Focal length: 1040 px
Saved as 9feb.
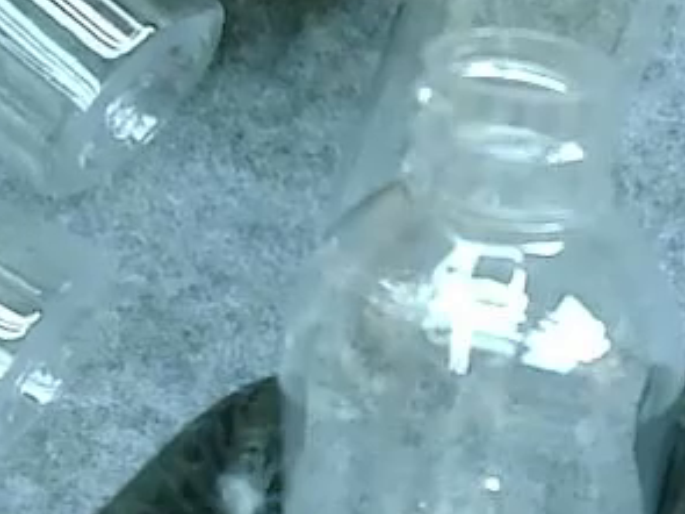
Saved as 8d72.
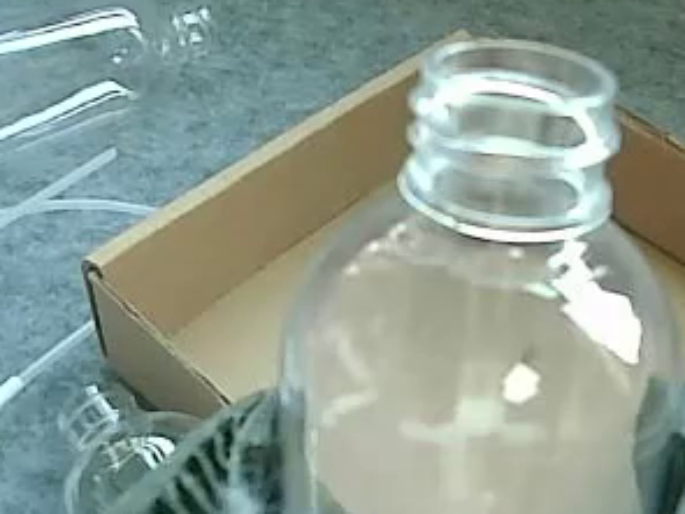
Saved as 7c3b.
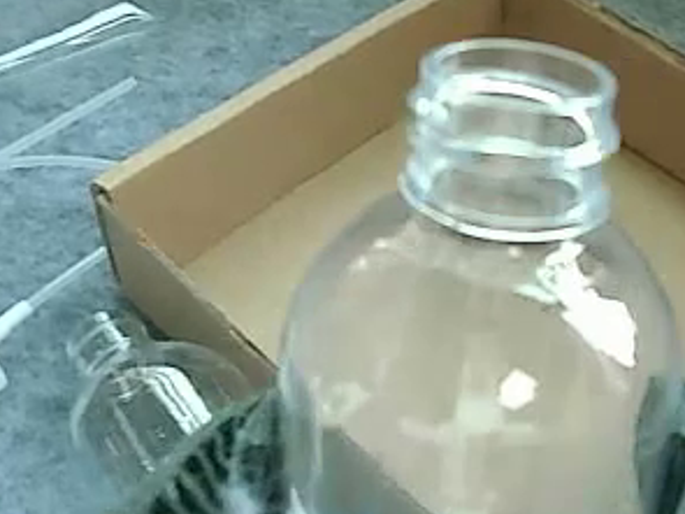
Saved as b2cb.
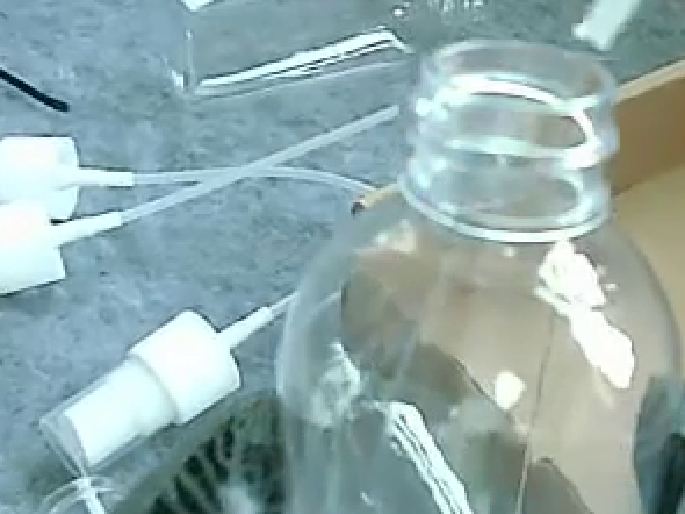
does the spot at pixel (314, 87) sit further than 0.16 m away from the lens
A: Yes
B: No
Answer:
A: Yes
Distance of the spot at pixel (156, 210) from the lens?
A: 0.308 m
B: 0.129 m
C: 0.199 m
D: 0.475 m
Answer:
A: 0.308 m
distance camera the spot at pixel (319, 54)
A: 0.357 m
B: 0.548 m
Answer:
A: 0.357 m
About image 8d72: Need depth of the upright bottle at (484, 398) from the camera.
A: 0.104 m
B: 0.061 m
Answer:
A: 0.104 m
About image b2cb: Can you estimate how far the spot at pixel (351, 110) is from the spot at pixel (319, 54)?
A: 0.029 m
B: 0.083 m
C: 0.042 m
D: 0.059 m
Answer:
A: 0.029 m
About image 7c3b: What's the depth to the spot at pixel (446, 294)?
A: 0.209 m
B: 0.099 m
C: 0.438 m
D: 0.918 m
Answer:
B: 0.099 m
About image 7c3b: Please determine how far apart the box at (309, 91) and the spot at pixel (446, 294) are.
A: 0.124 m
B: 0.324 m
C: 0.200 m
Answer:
C: 0.200 m
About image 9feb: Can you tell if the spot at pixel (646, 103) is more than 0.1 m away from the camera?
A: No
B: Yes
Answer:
B: Yes
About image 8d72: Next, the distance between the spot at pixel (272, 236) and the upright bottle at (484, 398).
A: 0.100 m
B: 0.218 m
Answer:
B: 0.218 m
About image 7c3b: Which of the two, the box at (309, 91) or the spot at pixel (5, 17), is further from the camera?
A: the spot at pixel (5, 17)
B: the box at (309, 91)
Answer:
A: the spot at pixel (5, 17)
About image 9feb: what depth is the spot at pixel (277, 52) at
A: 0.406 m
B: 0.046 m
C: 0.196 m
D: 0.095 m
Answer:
C: 0.196 m
